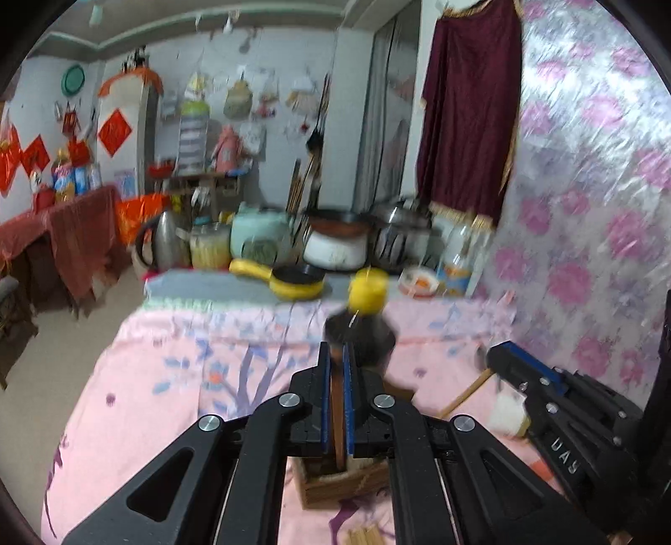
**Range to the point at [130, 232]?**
about 1.405 m

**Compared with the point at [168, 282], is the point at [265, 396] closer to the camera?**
yes

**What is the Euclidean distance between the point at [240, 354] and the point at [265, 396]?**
about 0.116 m

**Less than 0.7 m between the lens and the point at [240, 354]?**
yes

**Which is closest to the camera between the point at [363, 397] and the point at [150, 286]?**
the point at [363, 397]

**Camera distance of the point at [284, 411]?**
about 0.073 m

